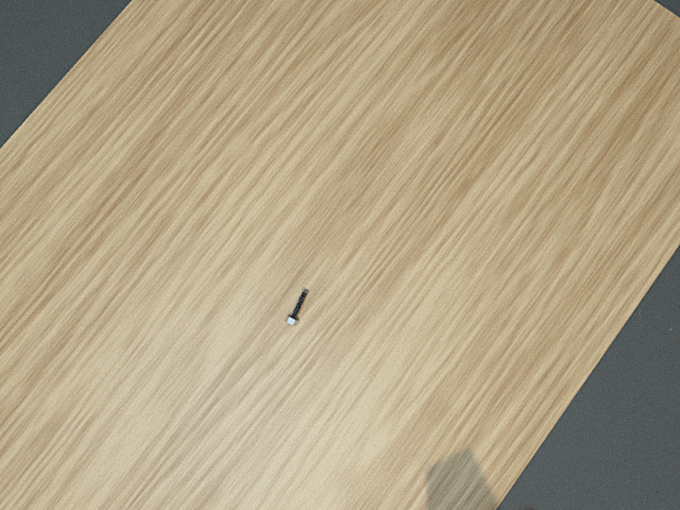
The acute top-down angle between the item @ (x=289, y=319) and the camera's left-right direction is 65°.
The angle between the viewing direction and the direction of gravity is 7°.
